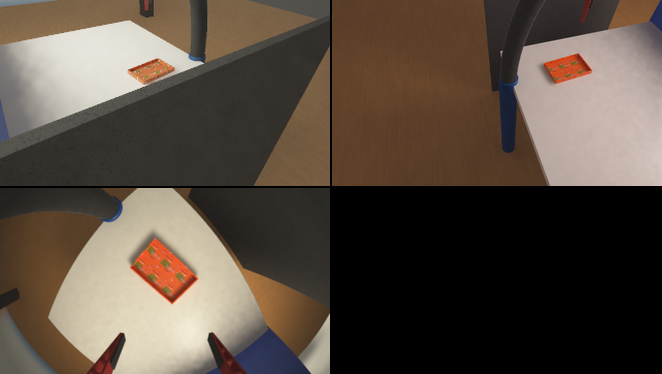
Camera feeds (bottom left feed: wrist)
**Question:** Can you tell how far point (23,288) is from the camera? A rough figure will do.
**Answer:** Roughly 128cm.

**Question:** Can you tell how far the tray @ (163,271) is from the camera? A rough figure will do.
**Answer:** Roughly 40cm.

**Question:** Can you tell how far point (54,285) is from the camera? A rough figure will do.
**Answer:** Roughly 123cm.

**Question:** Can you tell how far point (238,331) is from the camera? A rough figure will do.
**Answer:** Roughly 46cm.

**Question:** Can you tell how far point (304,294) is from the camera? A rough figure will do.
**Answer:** Roughly 117cm.

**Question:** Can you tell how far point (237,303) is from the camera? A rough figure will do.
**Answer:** Roughly 43cm.

